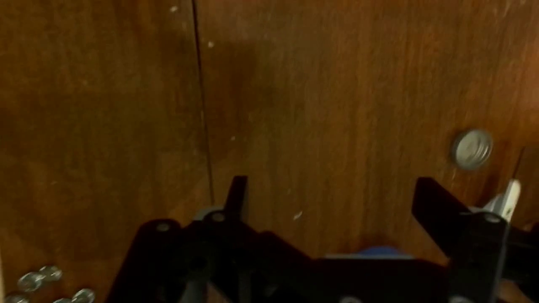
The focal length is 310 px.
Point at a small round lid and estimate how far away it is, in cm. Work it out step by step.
Location: (472, 149)
Opposite edges: (458, 166), (485, 130)
Size in pixels = √((485 - 458)² + (166 - 130)²) = 45 px
Real size ≈ 4.8 cm
Distance from the camera = focal length × real size / size in pixels = 310 × 4.8 / 45 = 33.1 cm
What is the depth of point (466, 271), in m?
0.08
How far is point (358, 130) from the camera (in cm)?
31.6
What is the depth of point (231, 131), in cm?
29.4
